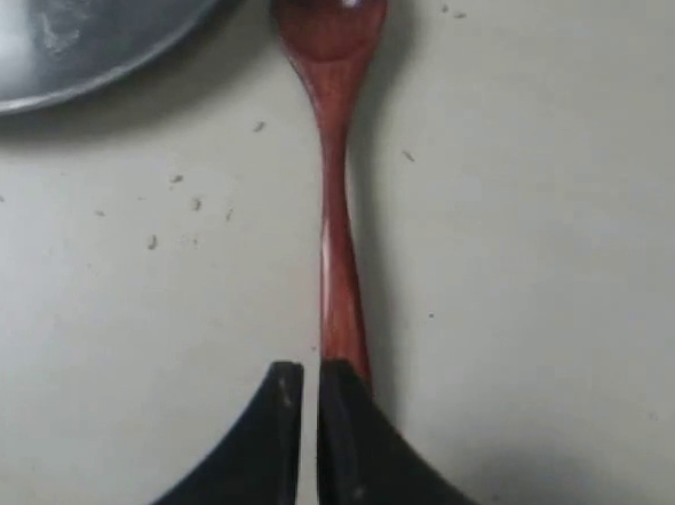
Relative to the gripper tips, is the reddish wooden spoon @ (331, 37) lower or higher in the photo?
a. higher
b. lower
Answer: a
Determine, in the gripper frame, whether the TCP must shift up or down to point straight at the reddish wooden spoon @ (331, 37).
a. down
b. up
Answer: b
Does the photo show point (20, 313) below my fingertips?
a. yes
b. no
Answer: b
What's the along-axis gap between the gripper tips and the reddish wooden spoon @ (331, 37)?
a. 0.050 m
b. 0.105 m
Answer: b
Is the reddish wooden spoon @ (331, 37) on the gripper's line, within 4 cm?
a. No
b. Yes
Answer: a
